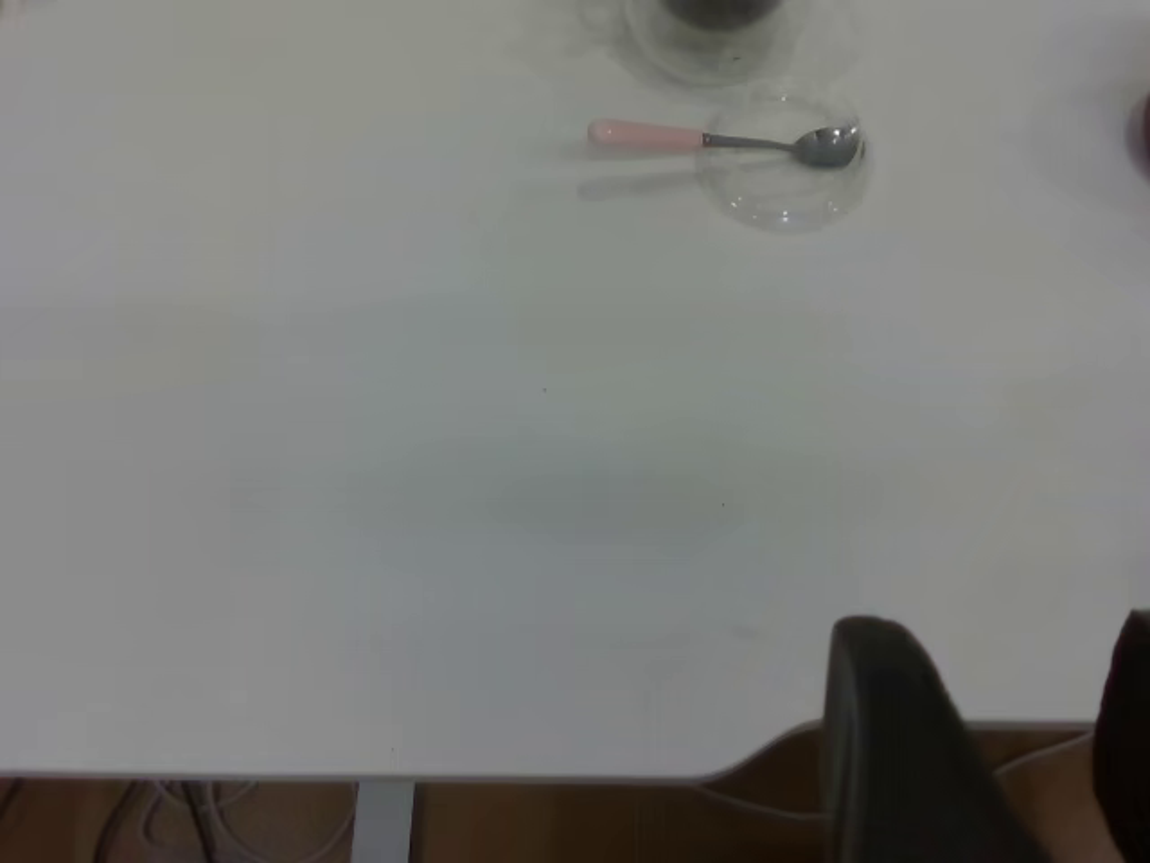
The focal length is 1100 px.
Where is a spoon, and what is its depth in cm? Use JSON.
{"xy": [832, 144], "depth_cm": 57.4}
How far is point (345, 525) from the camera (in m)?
0.495
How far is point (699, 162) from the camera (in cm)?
57.4
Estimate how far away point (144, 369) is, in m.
0.530
